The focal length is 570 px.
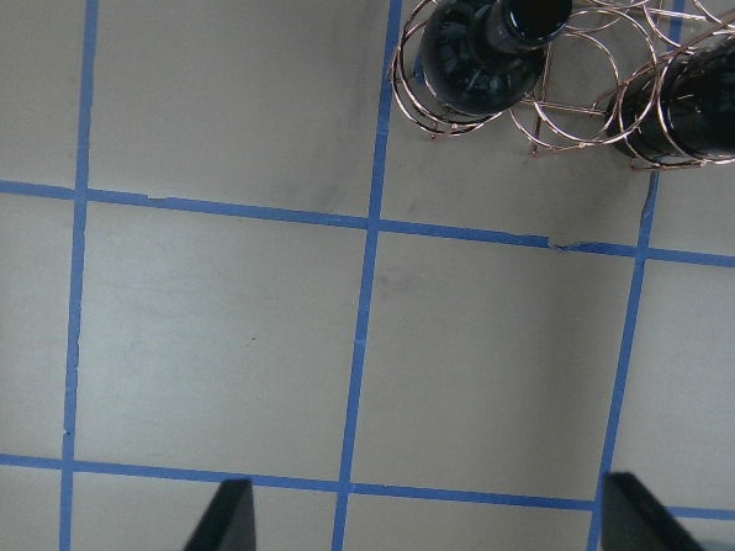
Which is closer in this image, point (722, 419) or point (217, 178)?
point (217, 178)

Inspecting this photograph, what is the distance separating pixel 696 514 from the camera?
1.721 feet

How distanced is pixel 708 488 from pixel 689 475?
2.4cm

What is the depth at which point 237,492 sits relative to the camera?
136mm

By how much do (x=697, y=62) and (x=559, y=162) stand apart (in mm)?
143

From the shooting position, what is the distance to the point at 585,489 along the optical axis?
520 millimetres

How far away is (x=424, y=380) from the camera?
50.4cm

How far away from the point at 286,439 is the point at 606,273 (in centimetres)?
31.8

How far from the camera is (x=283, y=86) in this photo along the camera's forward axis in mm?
469

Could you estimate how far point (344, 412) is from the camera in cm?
50.7

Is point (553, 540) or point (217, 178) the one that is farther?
point (553, 540)

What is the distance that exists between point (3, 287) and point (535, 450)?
48.4 centimetres

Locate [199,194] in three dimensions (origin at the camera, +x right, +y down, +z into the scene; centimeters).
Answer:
(-14.0, -6.8, 48.0)

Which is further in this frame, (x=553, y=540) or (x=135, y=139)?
(x=553, y=540)

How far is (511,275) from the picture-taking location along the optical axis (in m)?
0.49

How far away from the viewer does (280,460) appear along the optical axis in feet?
1.68

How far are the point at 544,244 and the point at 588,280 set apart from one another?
0.169 feet

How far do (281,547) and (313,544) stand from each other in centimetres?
2.9

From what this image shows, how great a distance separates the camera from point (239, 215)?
1.585 feet

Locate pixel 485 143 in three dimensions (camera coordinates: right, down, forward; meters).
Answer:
(0.099, -0.111, 0.477)

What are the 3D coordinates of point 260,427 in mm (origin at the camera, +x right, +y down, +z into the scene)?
(-94, 134, 507)
